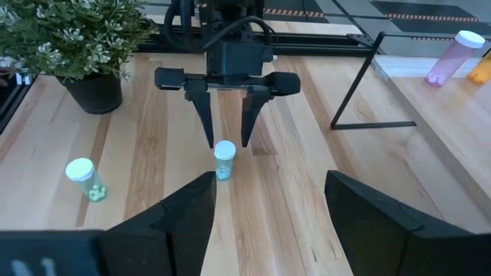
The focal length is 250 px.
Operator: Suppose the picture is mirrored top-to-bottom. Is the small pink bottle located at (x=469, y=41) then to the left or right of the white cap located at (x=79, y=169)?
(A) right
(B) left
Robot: (A)
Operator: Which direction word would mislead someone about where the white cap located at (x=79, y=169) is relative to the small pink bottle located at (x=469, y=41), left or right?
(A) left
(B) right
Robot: (B)
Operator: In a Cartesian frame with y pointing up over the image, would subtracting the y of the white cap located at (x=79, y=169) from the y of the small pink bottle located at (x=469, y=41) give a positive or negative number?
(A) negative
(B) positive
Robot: (B)
